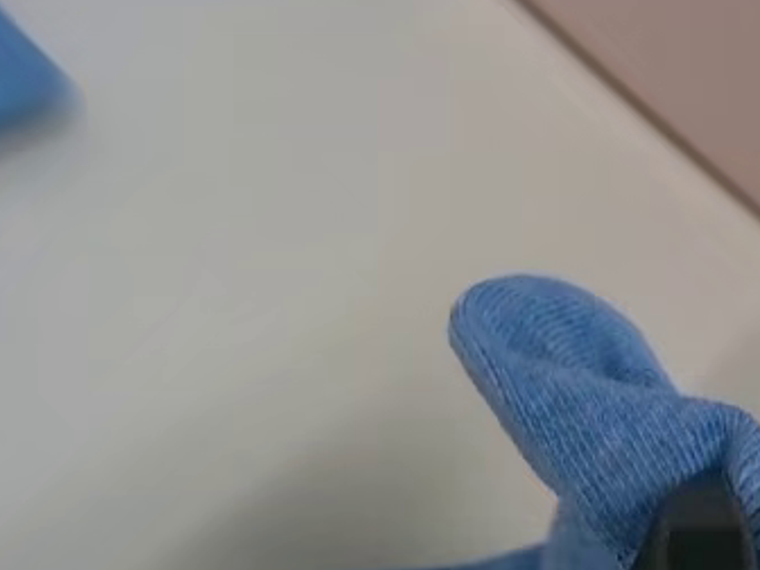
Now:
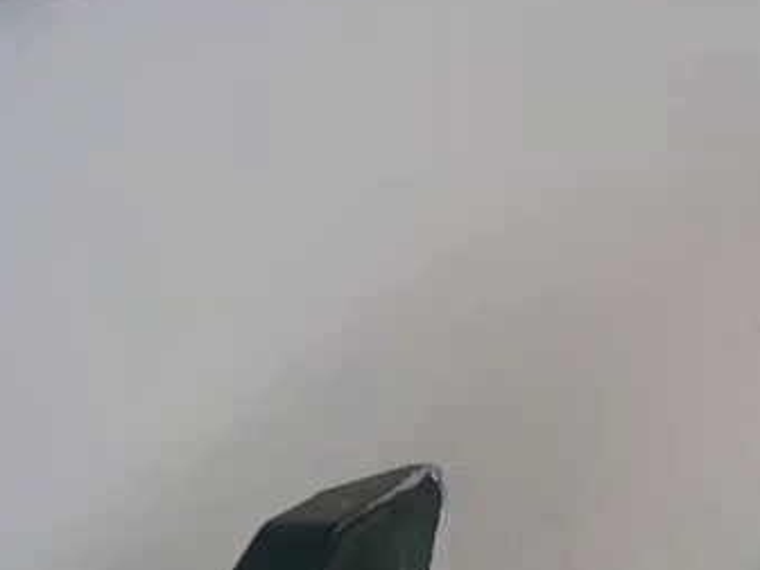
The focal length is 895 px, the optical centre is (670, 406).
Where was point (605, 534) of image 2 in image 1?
out of view
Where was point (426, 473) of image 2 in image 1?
on the gripper
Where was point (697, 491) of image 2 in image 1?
out of view
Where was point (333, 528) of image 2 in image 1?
on the gripper
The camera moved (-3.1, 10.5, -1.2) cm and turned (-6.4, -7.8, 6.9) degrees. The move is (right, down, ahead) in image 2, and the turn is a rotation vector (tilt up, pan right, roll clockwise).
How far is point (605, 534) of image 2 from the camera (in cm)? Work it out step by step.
Match in image 1: out of view, so can't triangulate
Depth by eye ≈ 14.0 cm
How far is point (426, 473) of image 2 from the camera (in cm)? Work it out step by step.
Match in image 1: it moves with the camera, so can't triangulate
Depth by eye ≈ 9.4 cm
